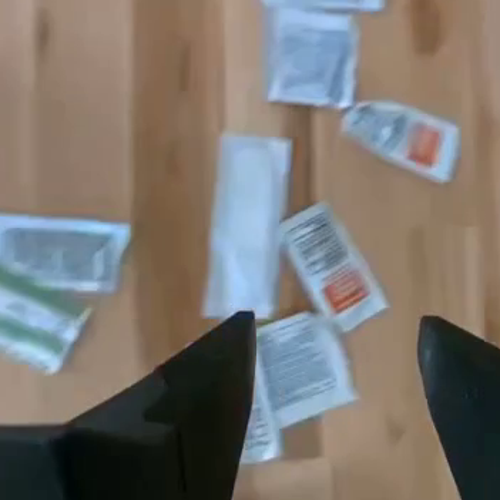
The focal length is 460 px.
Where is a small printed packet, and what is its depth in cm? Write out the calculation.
Location: (312, 36)
Edge pixels: (268, 54), (356, 61)
Size in pixels = sqrt((356 - 268)^2 + (61 - 54)^2) = 88 px
Actual size: about 4.6 cm
Distance from the camera = focal length * actual size / size in pixels = 460 * 4.6 / 88 = 24.0 cm
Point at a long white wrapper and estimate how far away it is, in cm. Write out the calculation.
Location: (255, 157)
Edge pixels: (211, 224), (277, 231)
Size in pixels = sqrt((277 - 211)^2 + (231 - 224)^2) = 66 px
Actual size: about 3.2 cm
Distance from the camera = focal length * actual size / size in pixels = 460 * 3.2 / 66 = 22.3 cm
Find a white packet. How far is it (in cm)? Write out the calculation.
Location: (410, 137)
Edge pixels: (344, 115), (458, 157)
Size in pixels = sqrt((458 - 344)^2 + (157 - 115)^2) = 121 px
Actual size: about 6.5 cm
Distance from the camera = focal length * actual size / size in pixels = 460 * 6.5 / 121 = 24.7 cm
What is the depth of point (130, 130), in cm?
21.9
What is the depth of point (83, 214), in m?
0.214
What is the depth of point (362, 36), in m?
0.241
